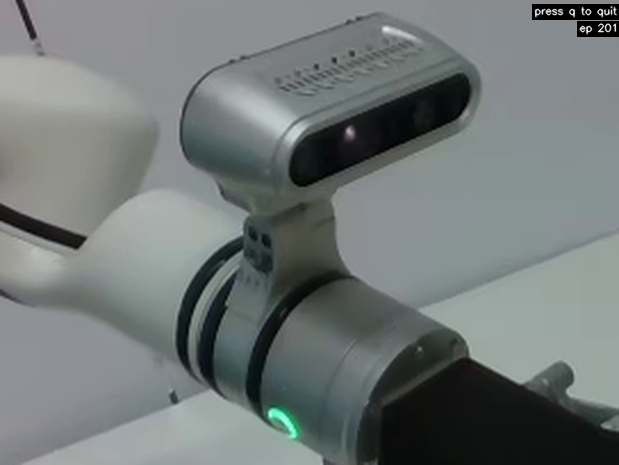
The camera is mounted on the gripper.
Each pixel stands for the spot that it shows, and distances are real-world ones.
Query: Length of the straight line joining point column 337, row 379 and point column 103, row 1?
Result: The distance is about 19.5 inches.
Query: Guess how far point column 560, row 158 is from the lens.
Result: The depth is 37.8 inches.
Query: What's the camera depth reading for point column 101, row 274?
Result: Depth: 20.6 inches.
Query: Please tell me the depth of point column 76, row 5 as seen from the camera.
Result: Around 34.6 inches.
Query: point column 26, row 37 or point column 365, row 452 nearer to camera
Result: Should be point column 365, row 452.
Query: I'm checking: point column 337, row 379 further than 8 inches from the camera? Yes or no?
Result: yes
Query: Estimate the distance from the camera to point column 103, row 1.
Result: That's 34.7 inches.
